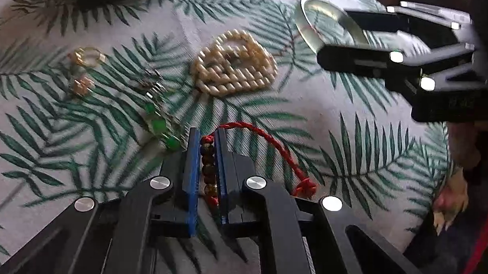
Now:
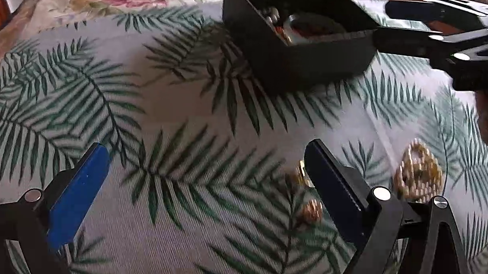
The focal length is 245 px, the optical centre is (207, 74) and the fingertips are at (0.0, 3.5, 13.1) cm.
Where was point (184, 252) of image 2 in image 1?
out of view
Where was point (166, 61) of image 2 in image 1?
[21, 5]
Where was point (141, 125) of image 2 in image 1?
out of view
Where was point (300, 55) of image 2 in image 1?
out of view
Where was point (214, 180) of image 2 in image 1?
[22, 70]
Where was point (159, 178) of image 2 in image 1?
out of view
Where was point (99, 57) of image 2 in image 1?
out of view
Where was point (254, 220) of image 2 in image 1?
[38, 94]
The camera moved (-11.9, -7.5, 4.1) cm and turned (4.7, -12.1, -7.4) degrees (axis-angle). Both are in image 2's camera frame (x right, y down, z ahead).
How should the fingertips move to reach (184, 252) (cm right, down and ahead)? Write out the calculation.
Match in image 1: out of view, so can't triangulate
Estimated depth: about 11.1 cm
Right of the camera: about -1.3 cm
Down from the camera: about 10.1 cm
Offset = (right, down, depth) - fingertips = (-1.3, 10.1, 11.1) - (0.0, 3.5, 13.1) = (-1.3, 6.6, -2.0) cm
Between the fingers? no
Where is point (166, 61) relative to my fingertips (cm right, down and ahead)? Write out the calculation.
Match in image 1: (21, 5)
Lens distortion: too large to triangulate
Estimated depth: about 22.5 cm
Right of the camera = (x - centre x) * depth / focal length = (166 - 207) * 22.5 / 245 = -3.8 cm
Down from the camera = (y - centre y) * depth / focal length = (61 - 74) * 22.5 / 245 = -1.2 cm
Offset = (right, down, depth) - fingertips = (-3.8, -1.2, 22.5) - (0.0, 3.5, 13.1) = (-3.8, -4.7, 9.4) cm
Between the fingers? no
